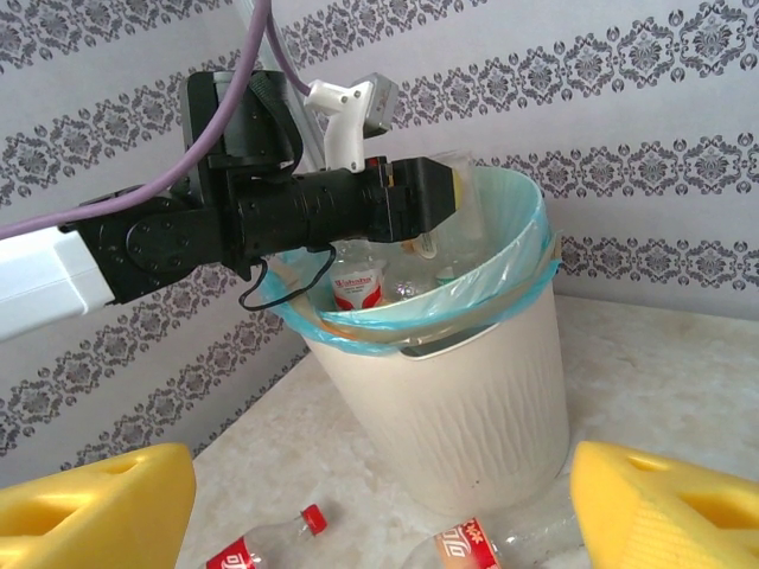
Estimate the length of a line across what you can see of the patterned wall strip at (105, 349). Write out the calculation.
Actual span ≈ 6.4 cm
Opposite edges: (94, 334), (119, 369)
Span in pixels = √((119 - 94)² + (369 - 334)²) = 43 px
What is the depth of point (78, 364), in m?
0.663
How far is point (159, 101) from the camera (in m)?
0.701
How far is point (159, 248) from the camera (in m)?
0.275
